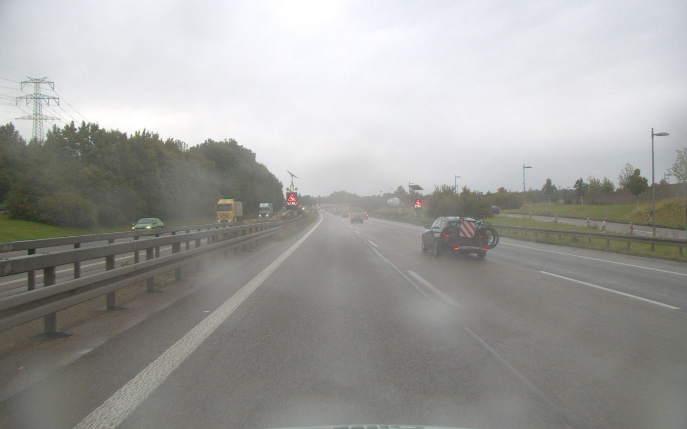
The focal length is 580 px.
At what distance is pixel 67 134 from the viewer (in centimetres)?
7575

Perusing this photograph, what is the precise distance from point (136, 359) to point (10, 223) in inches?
2275

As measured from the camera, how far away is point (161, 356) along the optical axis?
6.25 m

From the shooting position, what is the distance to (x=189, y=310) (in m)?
9.21

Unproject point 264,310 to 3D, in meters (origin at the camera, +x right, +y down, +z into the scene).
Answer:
(-1.36, 1.52, 9.28)

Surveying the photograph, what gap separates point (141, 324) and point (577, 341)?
19.0ft

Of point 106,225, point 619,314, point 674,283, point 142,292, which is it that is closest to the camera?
point 619,314

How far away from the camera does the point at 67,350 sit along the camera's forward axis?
668 cm

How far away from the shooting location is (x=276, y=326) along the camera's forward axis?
7.79m

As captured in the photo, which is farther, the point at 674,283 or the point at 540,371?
the point at 674,283

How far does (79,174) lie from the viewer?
71.8 meters

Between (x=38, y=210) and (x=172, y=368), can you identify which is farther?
(x=38, y=210)

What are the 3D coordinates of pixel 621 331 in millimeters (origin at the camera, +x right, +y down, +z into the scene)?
(3681, 1552, 7816)

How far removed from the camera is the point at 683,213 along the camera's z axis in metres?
55.7

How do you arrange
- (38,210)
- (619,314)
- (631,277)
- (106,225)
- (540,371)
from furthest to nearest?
(106,225), (38,210), (631,277), (619,314), (540,371)

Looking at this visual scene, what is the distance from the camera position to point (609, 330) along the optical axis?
795cm

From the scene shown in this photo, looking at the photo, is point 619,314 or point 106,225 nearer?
point 619,314

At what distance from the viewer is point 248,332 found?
7.47m

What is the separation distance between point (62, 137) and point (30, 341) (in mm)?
76603

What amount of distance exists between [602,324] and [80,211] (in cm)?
6214

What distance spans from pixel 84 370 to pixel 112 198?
67.3m

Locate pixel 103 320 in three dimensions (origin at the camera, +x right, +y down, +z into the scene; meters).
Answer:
(-3.57, 1.52, 8.41)

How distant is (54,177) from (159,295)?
57.9m
